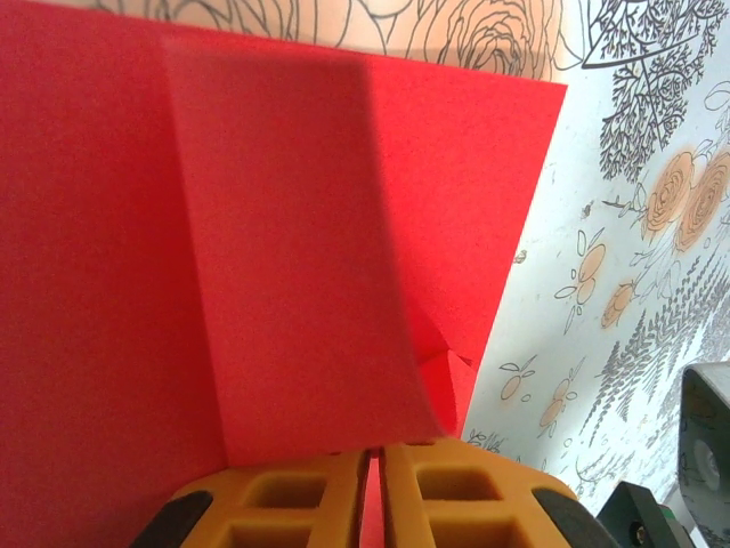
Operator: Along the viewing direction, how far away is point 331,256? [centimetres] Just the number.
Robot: 6.3
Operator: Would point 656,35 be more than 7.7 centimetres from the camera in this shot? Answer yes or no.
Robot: yes
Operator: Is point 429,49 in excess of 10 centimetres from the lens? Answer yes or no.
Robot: no
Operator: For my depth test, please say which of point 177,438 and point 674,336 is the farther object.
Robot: point 674,336
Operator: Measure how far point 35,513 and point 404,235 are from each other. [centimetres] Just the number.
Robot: 6.4
